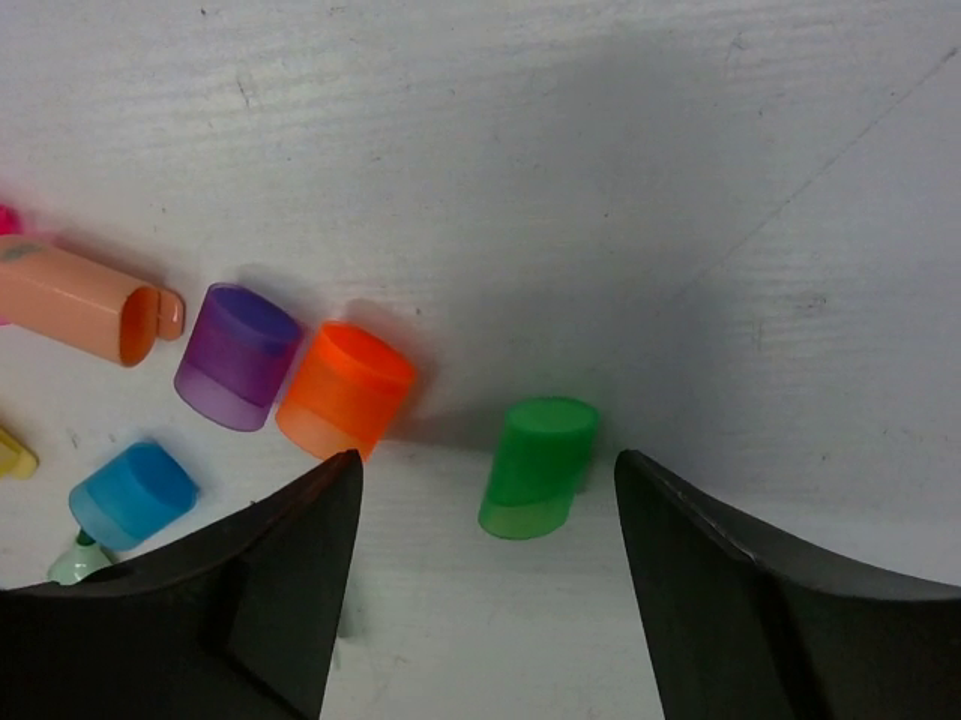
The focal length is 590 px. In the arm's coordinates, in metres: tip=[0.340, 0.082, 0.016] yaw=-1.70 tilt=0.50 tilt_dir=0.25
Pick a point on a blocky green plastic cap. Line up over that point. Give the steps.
Blocky green plastic cap: pixel (542, 461)
Going straight down, the gripper lands at: (490, 430)
Gap right in the picture ~ 0.015 m
Gap up in the picture ~ -0.003 m
Picture right, in the arm's axes = (cos(yaw), sin(yaw)) = (cos(-1.70), sin(-1.70)) = (-0.129, -0.992)
Picture up, in the arm's axes = (-sin(yaw), cos(yaw)) = (0.992, -0.129)
Move = gap right * picture right + gap up * picture up = 0.015 * (-0.129, -0.992) + (-0.003) * (0.992, -0.129) = (-0.005, -0.014) m
Target = tip + move = (0.340, 0.082) + (-0.005, -0.014) = (0.335, 0.068) m
Distance to move = sqrt((-0.005)**2 + (-0.014)**2) = 0.015 m
Lined up before the move (within 0.02 m)? 0.015 < 0.02, so yes
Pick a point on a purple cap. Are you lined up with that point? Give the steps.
Purple cap: pixel (245, 341)
Going straight down, the gripper lands at: (490, 430)
Gap right in the picture ~ -0.057 m
Gap up in the picture ~ 0.026 m
Picture right, in the arm's axes = (cos(yaw), sin(yaw)) = (cos(-1.70), sin(-1.70)) = (-0.129, -0.992)
Picture up, in the arm's axes = (-sin(yaw), cos(yaw)) = (0.992, -0.129)
Move = gap right * picture right + gap up * picture up = -0.057 * (-0.129, -0.992) + 0.026 * (0.992, -0.129) = (0.033, 0.053) m
Target = tip + move = (0.340, 0.082) + (0.033, 0.053) = (0.373, 0.135) m
Distance to move = sqrt(0.033**2 + 0.053**2) = 0.062 m
Lined up (within 0.02 m)? 0.062 >= 0.02, so no
